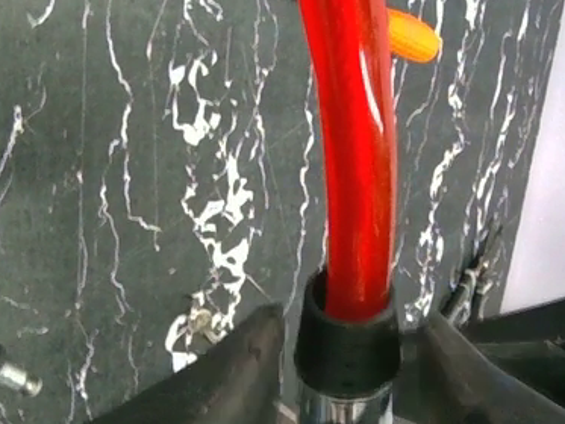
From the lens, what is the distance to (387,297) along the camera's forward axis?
128mm

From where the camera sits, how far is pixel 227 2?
1.071ft

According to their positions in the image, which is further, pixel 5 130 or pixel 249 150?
pixel 249 150

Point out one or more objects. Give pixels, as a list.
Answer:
- red cable (350, 70)

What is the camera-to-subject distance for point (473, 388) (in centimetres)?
9.2

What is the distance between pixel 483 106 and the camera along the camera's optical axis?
59.4cm

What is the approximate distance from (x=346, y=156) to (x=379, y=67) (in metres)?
0.016

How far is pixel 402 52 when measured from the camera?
42.5 centimetres

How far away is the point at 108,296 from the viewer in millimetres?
314

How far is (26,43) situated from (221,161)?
119 millimetres

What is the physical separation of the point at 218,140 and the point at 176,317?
96 millimetres

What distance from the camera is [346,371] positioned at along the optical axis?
129 mm

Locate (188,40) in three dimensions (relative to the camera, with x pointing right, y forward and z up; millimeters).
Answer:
(-42, 313, 79)

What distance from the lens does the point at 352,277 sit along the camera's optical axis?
4.88 inches

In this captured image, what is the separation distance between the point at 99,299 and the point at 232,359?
0.216 metres

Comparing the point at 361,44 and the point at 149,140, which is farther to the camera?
the point at 149,140

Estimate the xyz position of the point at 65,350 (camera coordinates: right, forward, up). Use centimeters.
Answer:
(-9.6, 30.3, -6.3)

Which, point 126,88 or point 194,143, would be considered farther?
point 194,143
